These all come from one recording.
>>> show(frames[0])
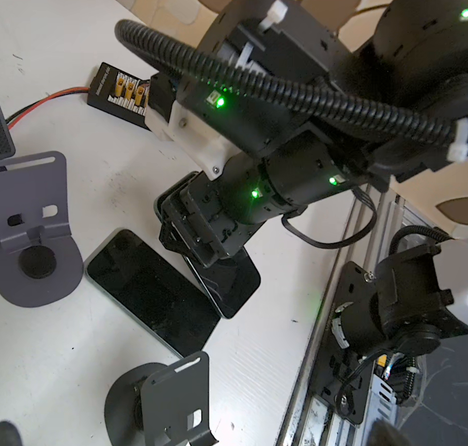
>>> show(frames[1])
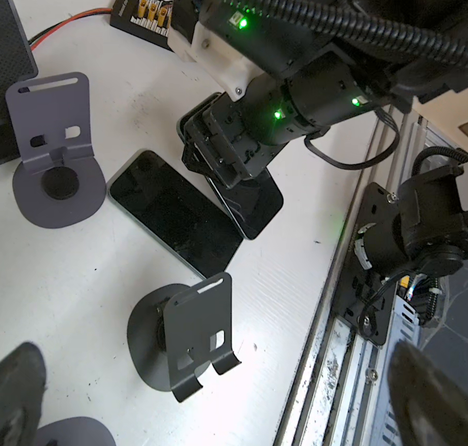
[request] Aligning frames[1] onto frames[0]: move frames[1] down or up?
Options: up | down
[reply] down
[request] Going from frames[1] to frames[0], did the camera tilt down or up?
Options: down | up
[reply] up
